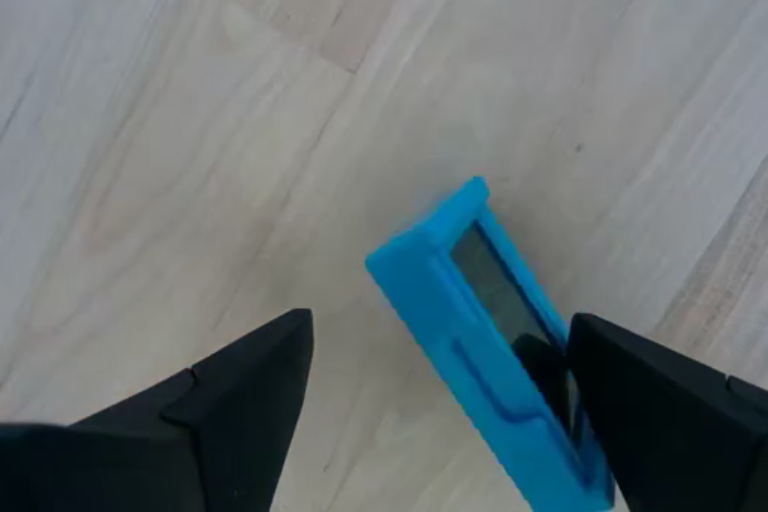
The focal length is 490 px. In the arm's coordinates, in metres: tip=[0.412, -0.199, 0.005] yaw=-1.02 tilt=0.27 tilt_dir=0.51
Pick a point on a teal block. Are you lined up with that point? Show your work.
Teal block: pixel (487, 348)
Spot straight below the gripper: (438, 331)
Error right in the image ≈ 0.007 m
Error up in the image ≈ 0.003 m
Image right, in the arm's axes = (cos(yaw), sin(yaw)) = (cos(-1.02), sin(-1.02)) = (0.523, -0.852)
Image up, in the arm's axes = (-sin(yaw), cos(yaw)) = (0.852, 0.523)
Move = error right × image right + error up × image up = 0.007 × (0.523, -0.852) + 0.003 × (0.852, 0.523) = (0.006, -0.004) m
New position = tip + move = (0.412, -0.199) + (0.006, -0.004) = (0.418, -0.203) m
Distance to move = √(0.006² + (-0.004)²) = 0.007 m
Lined up (within 0.02 m)? 0.007 < 0.02, so yes
